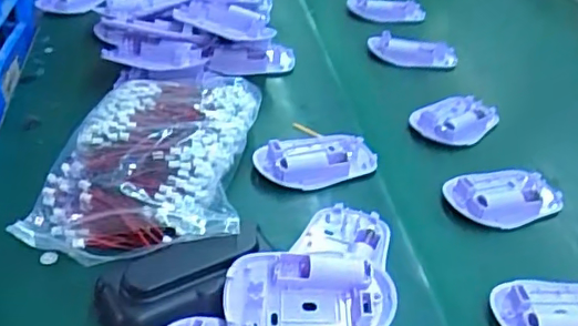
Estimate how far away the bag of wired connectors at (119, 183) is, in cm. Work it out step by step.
Edge pixels: (6, 228), (239, 228)
True size ~ 17.0 cm
Size in the image = 239 - 6 = 233 px
Focal length ~ 620 px
Distance from the camera = focal length * true size / size in the image = 620 * 17.0 / 233 = 45.2 cm
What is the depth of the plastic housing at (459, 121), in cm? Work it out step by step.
Edge pixels: (408, 121), (499, 121)
True size ~ 8.3 cm
Size in the image = 499 - 408 = 91 px
Distance from the camera = focal length * true size / size in the image = 620 * 8.3 / 91 = 56.5 cm
